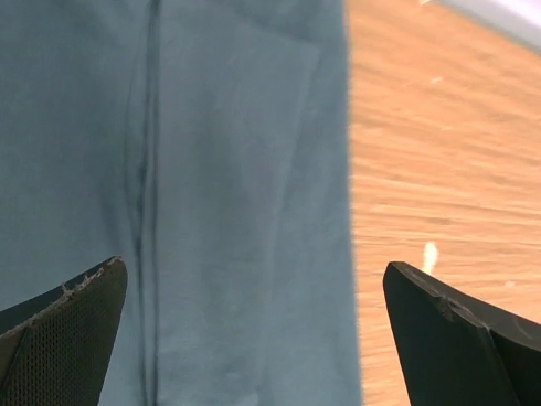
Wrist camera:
(1) What distance is the point at (288,380) from the camera at?
A. 473mm
B. 260mm
Solution: B. 260mm
(2) i need the depth for the point at (338,213)
A. 973mm
B. 1828mm
C. 276mm
D. 518mm
Solution: C. 276mm
(3) the point at (375,375) vs the point at (172,3), which is further away
A. the point at (375,375)
B. the point at (172,3)
Solution: A. the point at (375,375)
(4) How much distance separates the camera from the point at (435,335)?
A. 56mm
B. 15mm
C. 108mm
D. 29mm
Solution: C. 108mm
(5) What's the 3D distance the point at (172,3) to the point at (338,213)?
A. 151mm
B. 80mm
Solution: A. 151mm
